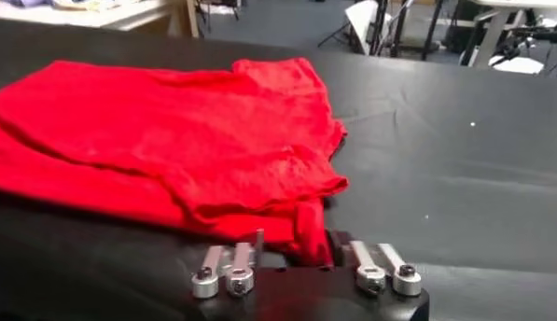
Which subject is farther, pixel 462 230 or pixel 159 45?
pixel 159 45

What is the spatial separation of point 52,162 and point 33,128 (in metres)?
0.08

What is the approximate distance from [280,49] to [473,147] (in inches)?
17.39

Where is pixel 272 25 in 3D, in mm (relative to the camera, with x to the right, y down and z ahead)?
(-72, -1770, 4060)

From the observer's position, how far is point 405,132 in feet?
1.37

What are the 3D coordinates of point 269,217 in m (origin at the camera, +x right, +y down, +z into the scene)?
(-0.008, 0.050, 0.267)

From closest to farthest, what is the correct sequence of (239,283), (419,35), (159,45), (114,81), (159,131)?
(239,283) → (159,131) → (114,81) → (159,45) → (419,35)

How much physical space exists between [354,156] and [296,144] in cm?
7.3

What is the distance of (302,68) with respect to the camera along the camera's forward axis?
0.53 m

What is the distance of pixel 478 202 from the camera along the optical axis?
1.020 ft

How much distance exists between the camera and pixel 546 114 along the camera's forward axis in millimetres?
463

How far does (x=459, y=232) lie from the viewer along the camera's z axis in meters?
0.28

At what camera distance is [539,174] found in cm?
34.8

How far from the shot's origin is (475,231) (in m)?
0.28

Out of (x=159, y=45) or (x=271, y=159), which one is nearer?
(x=271, y=159)

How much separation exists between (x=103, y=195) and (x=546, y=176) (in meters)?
0.47

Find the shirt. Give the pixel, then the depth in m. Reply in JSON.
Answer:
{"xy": [312, 234], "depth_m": 0.259}

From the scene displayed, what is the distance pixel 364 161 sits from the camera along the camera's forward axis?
0.36 meters
